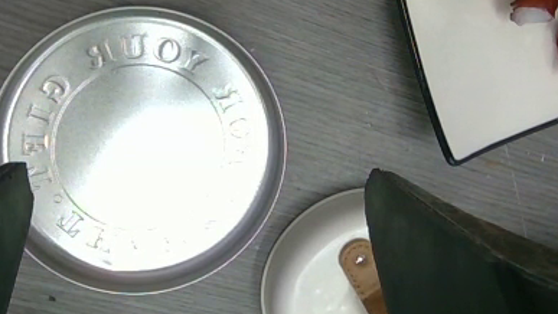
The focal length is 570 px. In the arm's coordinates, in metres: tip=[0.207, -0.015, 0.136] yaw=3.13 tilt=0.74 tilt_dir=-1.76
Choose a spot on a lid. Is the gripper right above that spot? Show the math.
Lid: pixel (139, 114)
Going straight down, the gripper lands at: (156, 108)
Offset right in the image ≈ -0.008 m
Offset up in the image ≈ -0.003 m
Image right, in the arm's axes = (cos(yaw), sin(yaw)) = (cos(3.13), sin(3.13)) = (-1.000, 0.012)
Image up, in the arm's axes = (-sin(yaw), cos(yaw)) = (-0.012, -1.000)
Move = offset right × image right + offset up × image up = -0.008 × (-1.000, 0.012) + (-0.003) × (-0.012, -1.000) = (0.008, 0.003) m
Goal = tip + move = (0.207, -0.015) + (0.008, 0.003) = (0.215, -0.012) m
Length of the move = √(0.008² + 0.003²) = 0.009 m
Lined up (within 0.02 m)? 0.009 < 0.02, so yes
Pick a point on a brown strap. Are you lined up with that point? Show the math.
Brown strap: pixel (356, 258)
Going straight down, the gripper lands at: (156, 108)
Offset right in the image ≈ 0.095 m
Offset up in the image ≈ -0.071 m
Image right, in the arm's axes = (cos(yaw), sin(yaw)) = (cos(3.13), sin(3.13)) = (-1.000, 0.012)
Image up, in the arm's axes = (-sin(yaw), cos(yaw)) = (-0.012, -1.000)
Move = offset right × image right + offset up × image up = 0.095 × (-1.000, 0.012) + (-0.071) × (-0.012, -1.000) = (-0.094, 0.072) m
Goal = tip + move = (0.207, -0.015) + (-0.094, 0.072) = (0.113, 0.057) m
Length of the move = √((-0.094)² + 0.072²) = 0.118 m
Lined up (within 0.02 m)? 0.118 ≥ 0.02, so no
